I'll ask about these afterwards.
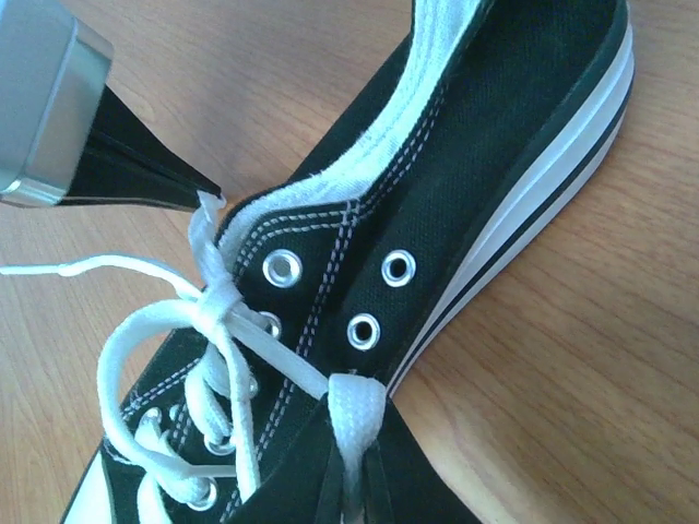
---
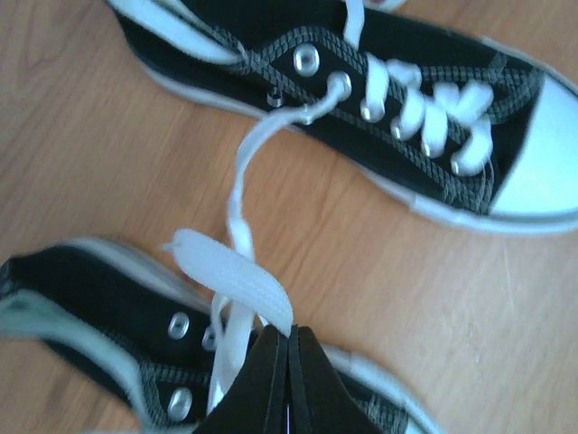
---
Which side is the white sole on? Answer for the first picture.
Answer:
right
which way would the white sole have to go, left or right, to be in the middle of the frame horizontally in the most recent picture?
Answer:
right
